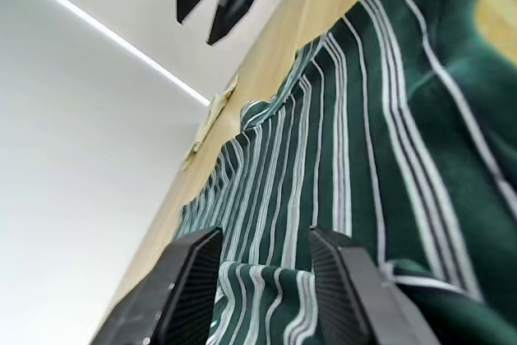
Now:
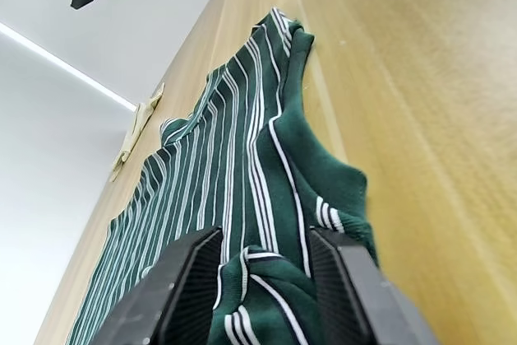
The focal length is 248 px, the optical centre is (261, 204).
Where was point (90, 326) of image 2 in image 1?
hidden
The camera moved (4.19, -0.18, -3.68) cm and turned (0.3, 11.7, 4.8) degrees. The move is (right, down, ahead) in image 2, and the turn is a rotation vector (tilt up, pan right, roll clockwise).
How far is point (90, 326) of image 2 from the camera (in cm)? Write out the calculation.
Match in image 1: hidden, so can't triangulate
Depth: about 31.9 cm
